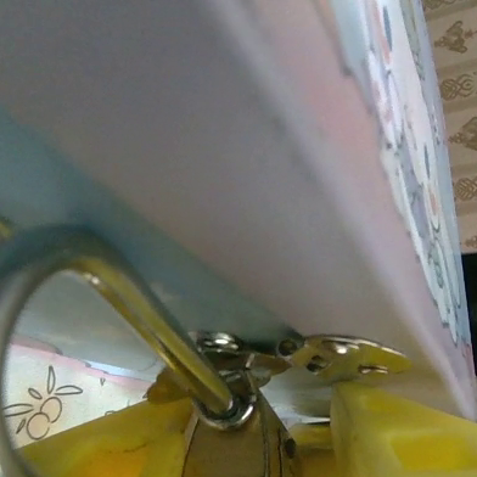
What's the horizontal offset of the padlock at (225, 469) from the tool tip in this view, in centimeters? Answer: Left by 0.7 cm.
